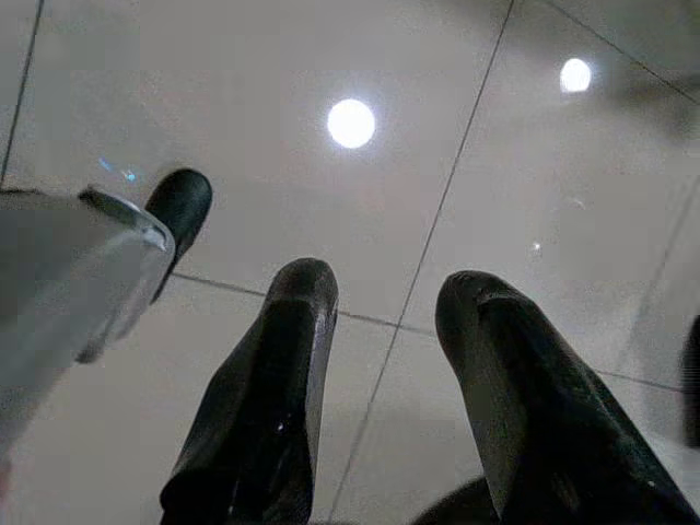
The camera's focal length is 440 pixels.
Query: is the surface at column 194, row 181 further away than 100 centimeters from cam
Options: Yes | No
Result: No
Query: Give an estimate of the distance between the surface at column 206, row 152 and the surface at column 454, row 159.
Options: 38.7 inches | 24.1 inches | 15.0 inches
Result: 15.0 inches
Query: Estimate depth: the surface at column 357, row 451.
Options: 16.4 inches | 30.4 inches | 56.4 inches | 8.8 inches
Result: 30.4 inches
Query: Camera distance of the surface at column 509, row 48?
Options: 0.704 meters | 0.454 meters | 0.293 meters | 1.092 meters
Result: 0.704 meters
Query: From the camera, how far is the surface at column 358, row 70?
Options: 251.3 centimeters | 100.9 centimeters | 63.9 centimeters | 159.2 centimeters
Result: 63.9 centimeters
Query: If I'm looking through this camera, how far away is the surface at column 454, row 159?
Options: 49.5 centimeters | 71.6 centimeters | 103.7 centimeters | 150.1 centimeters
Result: 71.6 centimeters
